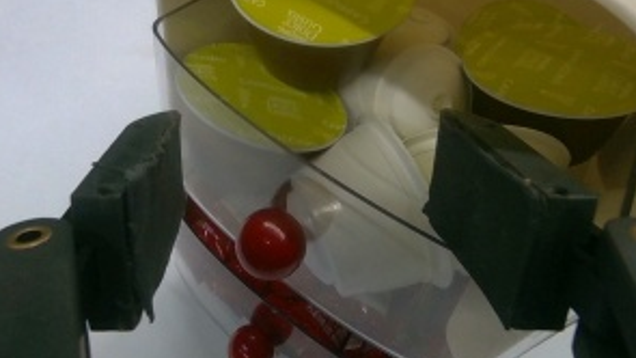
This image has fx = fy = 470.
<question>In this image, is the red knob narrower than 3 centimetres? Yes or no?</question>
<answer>yes</answer>
